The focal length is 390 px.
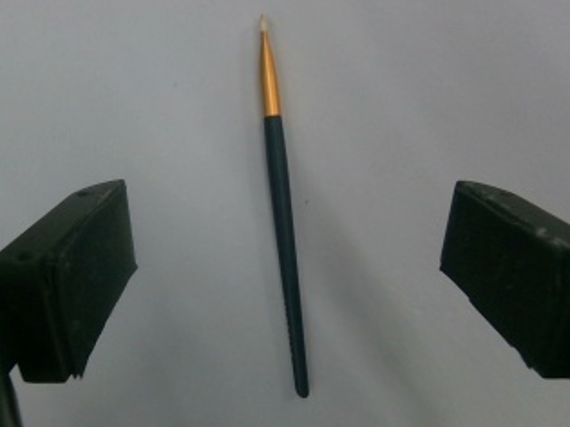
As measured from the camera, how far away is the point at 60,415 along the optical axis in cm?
15.1

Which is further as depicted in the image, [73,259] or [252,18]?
[252,18]

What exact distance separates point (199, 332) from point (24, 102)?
0.123 meters

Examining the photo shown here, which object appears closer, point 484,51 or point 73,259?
point 73,259

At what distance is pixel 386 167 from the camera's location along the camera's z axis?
16.5 cm

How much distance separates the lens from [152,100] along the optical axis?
0.539 ft

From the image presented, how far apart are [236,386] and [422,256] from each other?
9.1cm

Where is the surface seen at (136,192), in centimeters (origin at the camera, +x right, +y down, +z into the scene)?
(-6.2, -0.9, 16.1)

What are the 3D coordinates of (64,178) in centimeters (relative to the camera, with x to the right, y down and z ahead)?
(-9.2, -1.5, 16.0)

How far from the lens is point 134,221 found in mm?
160

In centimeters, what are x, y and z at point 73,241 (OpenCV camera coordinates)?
(-4.0, 0.5, 7.1)

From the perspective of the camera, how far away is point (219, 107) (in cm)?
16.5

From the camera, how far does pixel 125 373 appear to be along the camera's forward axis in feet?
0.503

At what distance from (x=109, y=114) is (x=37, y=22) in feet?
0.174

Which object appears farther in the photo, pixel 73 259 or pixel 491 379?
pixel 491 379

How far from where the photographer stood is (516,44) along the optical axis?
6.76 inches

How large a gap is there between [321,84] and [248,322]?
0.104 meters

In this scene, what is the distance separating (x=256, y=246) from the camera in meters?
0.161

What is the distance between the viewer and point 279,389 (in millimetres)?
155

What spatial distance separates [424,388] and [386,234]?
6.2cm

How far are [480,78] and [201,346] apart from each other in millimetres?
161
